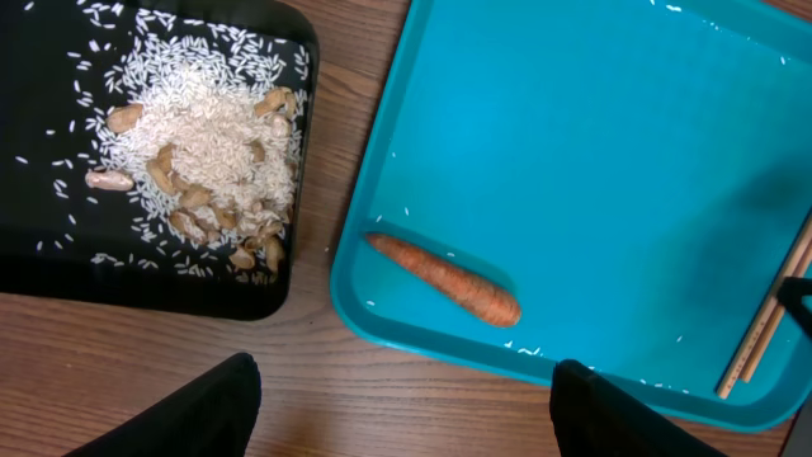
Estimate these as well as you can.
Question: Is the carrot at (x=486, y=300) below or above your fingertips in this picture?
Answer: above

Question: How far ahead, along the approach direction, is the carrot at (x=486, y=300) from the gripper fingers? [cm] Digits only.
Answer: 16.6

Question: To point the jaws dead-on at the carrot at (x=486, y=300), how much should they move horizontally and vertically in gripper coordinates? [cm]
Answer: 5.6 right, 9.8 down

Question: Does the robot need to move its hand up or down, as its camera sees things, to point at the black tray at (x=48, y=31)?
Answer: up

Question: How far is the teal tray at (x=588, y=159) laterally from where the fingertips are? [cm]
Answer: 13.1 right

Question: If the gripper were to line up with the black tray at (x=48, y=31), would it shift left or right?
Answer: left

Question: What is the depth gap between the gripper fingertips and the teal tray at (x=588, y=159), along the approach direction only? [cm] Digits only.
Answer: 21.8

